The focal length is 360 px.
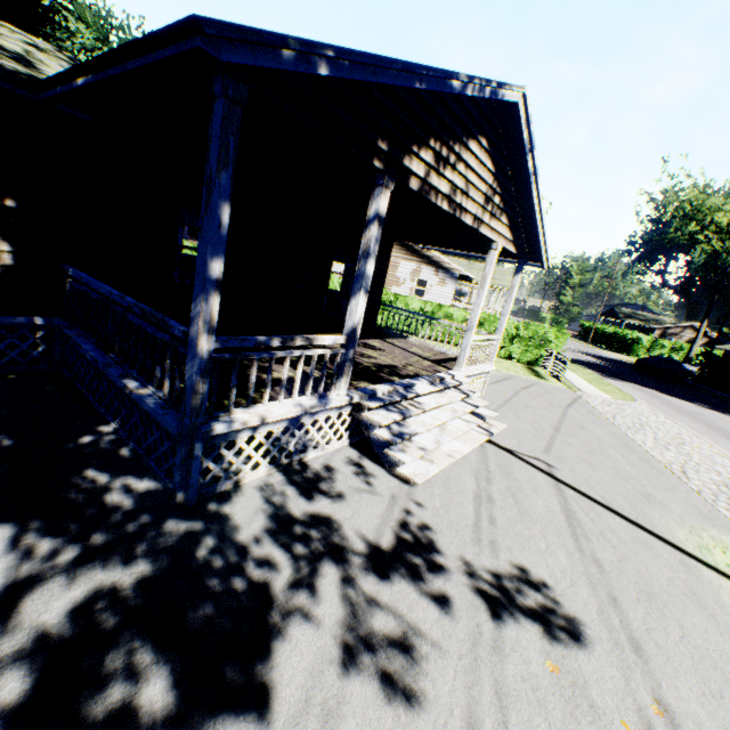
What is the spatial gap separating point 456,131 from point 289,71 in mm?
4035

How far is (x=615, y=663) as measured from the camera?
3596 mm

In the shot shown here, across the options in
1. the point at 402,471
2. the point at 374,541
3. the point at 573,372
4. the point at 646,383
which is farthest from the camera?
the point at 646,383

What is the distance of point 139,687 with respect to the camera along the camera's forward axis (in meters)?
2.59

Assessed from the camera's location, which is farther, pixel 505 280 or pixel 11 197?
pixel 505 280

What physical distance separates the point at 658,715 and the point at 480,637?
5.06ft

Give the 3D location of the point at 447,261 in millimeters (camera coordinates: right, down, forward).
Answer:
(6245, -7795, 27562)

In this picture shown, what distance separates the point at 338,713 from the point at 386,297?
2030 cm

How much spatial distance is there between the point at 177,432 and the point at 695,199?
6864 centimetres

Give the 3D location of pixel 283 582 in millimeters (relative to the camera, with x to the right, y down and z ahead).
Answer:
(-818, 2180, 3662)

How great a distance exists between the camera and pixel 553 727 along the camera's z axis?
2920 mm

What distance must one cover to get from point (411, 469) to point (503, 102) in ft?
22.4

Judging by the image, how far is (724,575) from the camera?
541cm

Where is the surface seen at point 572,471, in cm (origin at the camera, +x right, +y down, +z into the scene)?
(445, 229, 784)

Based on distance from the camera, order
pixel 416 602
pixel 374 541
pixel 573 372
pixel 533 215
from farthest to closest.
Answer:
pixel 573 372 → pixel 533 215 → pixel 374 541 → pixel 416 602

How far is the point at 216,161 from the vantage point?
338 centimetres

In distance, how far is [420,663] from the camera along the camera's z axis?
125 inches

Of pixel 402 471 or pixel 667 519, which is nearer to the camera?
pixel 402 471

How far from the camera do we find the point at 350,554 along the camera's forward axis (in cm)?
421

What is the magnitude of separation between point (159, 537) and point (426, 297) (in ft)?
88.7

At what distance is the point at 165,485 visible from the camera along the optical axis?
4617mm

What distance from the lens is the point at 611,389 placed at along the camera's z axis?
18.6 m

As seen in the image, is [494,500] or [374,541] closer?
[374,541]
